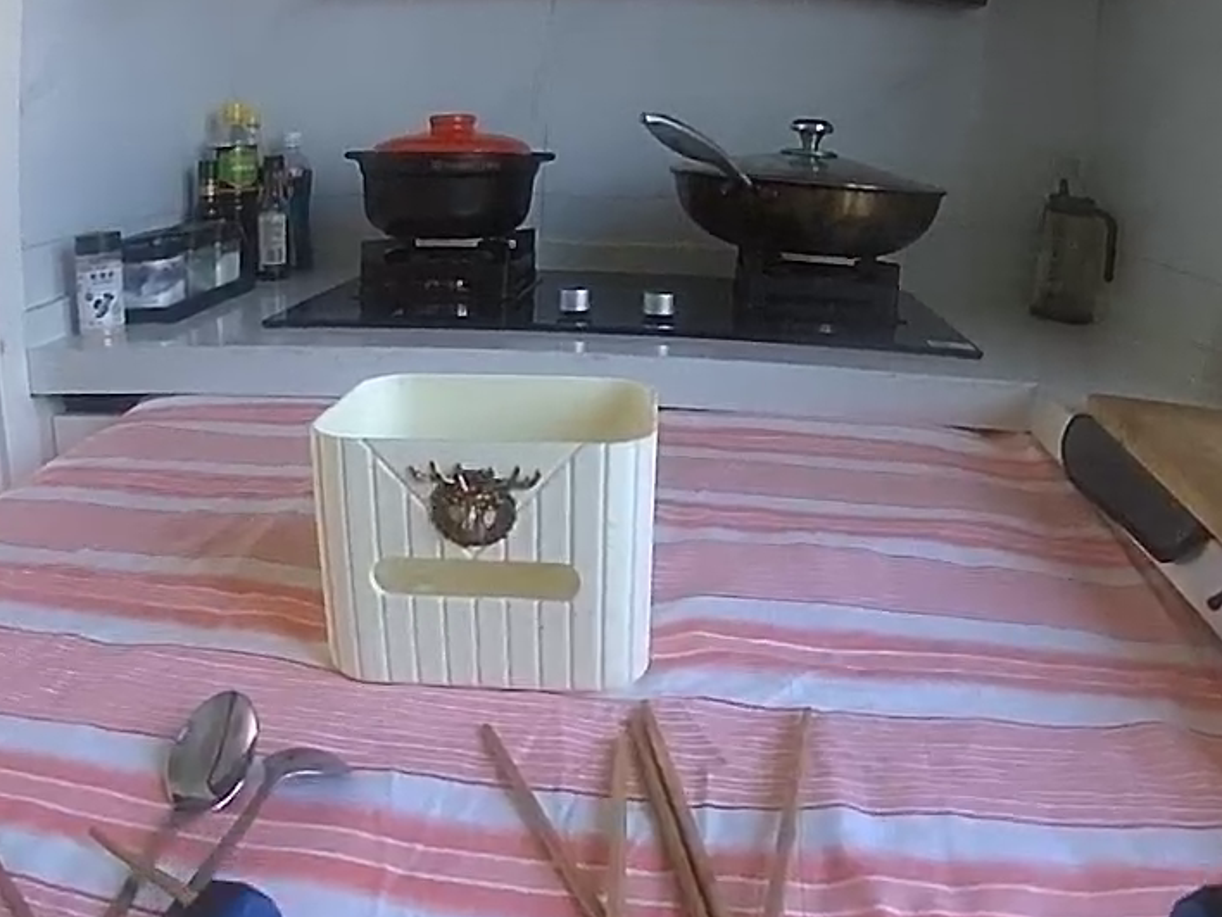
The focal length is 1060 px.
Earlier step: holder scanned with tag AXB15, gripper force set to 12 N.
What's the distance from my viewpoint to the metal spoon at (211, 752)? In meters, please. 0.410 m.
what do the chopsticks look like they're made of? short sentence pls The chopsticks look like they're made of wood.
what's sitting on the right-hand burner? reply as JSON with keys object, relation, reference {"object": "wok with a lid", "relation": "on", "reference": "right-hand burner"}
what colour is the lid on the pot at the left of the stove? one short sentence The pot's lid is red-orange.
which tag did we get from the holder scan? Tag AXB15
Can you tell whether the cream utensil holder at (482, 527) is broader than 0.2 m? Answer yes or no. No.
